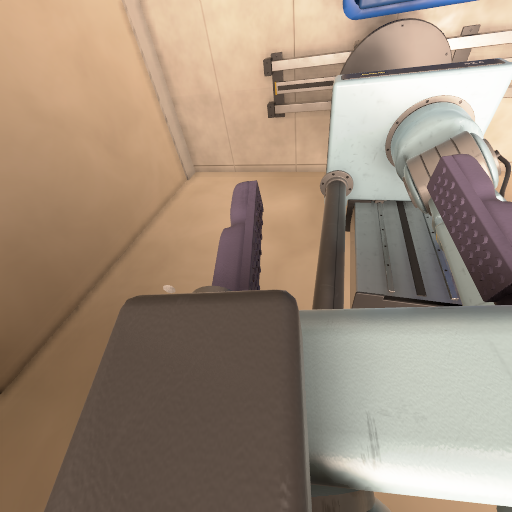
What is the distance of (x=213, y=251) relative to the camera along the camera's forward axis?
1.217 m

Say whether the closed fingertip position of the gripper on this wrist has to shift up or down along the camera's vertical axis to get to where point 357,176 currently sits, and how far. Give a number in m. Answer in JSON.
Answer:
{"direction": "up", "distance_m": 0.184}

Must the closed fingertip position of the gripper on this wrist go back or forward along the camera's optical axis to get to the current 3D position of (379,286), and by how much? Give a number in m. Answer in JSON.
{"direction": "forward", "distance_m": 0.385}

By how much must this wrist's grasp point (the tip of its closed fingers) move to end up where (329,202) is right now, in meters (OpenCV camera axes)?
(0.178, -0.101, 0.480)

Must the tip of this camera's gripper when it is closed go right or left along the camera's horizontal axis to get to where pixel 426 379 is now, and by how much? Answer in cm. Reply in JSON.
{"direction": "right", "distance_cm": 2.9}

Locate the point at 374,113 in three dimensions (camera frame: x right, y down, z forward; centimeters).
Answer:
(26.5, -31.8, 54.2)

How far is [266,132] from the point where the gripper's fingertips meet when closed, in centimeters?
161.1

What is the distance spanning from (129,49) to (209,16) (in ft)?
1.426

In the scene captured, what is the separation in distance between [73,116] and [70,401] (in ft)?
3.541

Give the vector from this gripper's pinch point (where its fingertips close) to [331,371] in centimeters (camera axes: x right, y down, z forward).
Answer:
(1.2, 5.3, -6.6)

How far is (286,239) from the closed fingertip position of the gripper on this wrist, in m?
1.103

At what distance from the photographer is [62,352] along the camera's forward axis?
0.930 meters

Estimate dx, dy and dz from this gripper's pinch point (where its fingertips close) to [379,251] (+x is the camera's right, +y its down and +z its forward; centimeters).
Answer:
(28.5, 1.9, 45.1)

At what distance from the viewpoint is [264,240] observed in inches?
48.16

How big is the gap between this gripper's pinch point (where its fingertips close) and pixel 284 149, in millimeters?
1625

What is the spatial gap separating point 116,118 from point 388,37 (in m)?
1.231

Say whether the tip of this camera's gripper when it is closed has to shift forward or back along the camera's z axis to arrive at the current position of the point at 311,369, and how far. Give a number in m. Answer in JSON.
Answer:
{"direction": "back", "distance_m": 0.065}

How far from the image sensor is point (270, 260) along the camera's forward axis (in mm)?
1121

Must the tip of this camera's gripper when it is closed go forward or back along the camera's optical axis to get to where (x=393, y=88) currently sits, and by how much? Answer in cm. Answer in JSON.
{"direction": "forward", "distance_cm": 38.7}

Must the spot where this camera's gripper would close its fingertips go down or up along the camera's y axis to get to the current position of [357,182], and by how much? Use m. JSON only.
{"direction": "up", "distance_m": 0.171}
